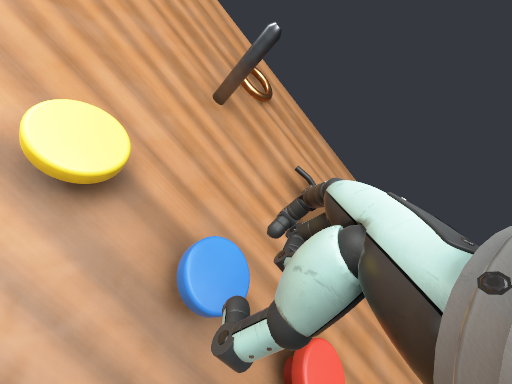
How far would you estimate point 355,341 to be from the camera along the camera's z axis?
1.135 ft

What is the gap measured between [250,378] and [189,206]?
0.176 metres

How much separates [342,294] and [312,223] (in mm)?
69

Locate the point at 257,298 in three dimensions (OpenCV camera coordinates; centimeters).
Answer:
(0.2, 12.0, 26.3)

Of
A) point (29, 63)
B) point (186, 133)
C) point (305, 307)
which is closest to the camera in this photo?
point (305, 307)

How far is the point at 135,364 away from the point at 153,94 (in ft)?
0.911

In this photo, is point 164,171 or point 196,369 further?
point 164,171

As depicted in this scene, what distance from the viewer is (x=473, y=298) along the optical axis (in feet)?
0.122

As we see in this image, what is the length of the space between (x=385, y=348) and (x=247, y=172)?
372 millimetres

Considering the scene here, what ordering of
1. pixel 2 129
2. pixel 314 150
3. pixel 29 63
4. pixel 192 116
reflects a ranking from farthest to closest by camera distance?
pixel 314 150, pixel 192 116, pixel 29 63, pixel 2 129

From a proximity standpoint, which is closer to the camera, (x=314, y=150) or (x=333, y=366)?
(x=333, y=366)

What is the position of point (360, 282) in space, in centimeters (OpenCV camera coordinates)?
(3.0, 2.6, 6.7)

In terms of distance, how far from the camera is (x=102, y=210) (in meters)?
0.197

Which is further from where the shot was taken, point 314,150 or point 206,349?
point 314,150

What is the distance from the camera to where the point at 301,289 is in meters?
0.077

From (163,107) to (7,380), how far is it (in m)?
0.267

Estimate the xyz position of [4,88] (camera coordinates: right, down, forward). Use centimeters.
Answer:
(-20.2, -8.3, 18.8)

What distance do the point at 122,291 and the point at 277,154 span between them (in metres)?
0.322

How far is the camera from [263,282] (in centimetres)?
27.9

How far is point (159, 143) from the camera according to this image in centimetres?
26.5

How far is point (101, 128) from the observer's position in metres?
0.183

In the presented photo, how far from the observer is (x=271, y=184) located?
14.82 inches

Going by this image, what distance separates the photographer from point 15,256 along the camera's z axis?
0.152 meters
